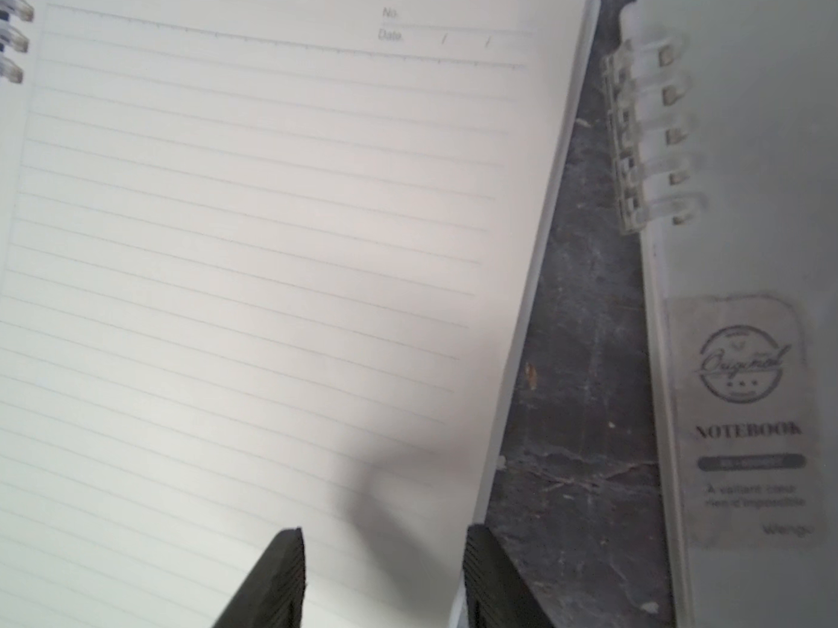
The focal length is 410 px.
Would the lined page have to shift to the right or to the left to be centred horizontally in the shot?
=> Right
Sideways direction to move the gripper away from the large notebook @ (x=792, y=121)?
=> Left
